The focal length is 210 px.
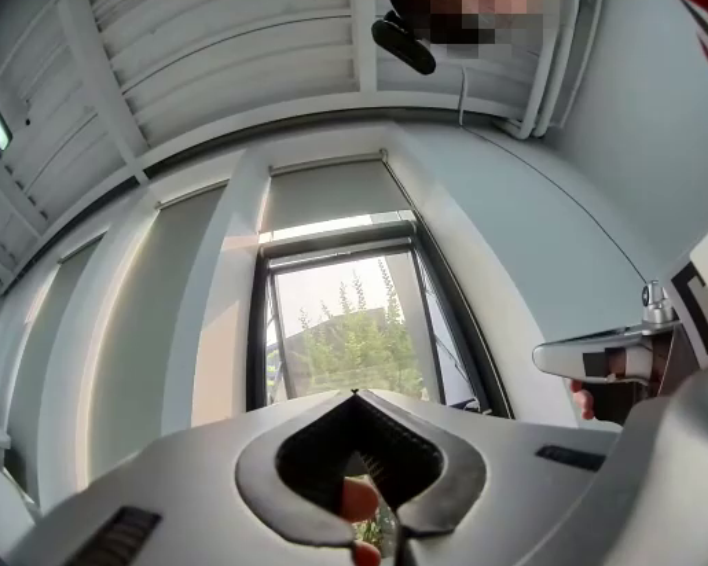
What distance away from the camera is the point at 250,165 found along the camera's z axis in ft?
2.977

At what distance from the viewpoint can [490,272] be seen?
52.0 cm

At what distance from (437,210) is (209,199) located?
4.297 ft

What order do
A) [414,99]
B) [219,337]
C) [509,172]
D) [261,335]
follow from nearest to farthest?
[219,337], [261,335], [509,172], [414,99]

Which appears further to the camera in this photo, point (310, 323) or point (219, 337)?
point (310, 323)

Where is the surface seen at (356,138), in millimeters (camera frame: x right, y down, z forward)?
(12, -899, 1139)

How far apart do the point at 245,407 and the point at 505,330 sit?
0.764 metres

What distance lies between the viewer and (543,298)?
405 mm

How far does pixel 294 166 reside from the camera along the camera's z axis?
1.194 metres

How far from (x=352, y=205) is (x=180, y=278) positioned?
0.870m

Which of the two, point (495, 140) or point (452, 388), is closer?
point (452, 388)

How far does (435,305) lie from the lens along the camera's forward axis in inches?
34.62

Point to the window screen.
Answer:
(327, 197)

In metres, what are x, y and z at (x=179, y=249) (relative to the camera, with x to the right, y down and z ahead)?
(-0.909, -0.179, 0.900)

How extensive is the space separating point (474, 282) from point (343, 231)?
570 millimetres

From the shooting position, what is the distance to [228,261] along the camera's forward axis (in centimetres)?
59.0

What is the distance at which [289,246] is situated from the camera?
88.0cm

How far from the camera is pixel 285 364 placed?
0.846 metres
